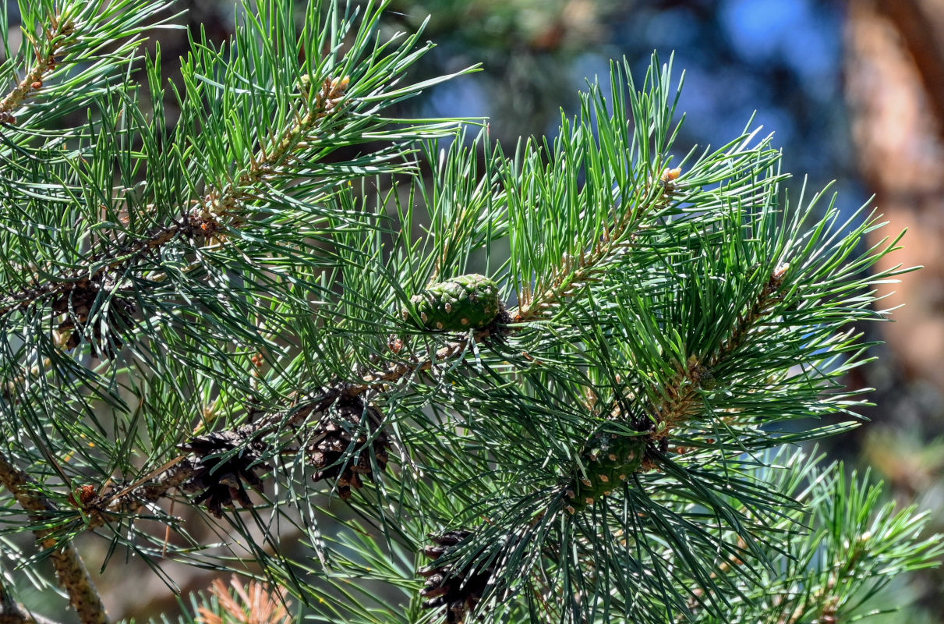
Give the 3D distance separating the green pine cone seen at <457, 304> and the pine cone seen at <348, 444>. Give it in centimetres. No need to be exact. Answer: about 8 cm
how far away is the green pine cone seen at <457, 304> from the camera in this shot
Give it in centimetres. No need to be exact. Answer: about 50 cm
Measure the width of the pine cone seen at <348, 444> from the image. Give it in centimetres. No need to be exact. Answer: about 3 cm
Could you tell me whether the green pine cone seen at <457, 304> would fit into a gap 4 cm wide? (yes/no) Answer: yes
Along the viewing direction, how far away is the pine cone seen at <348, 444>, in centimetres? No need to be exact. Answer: about 52 cm
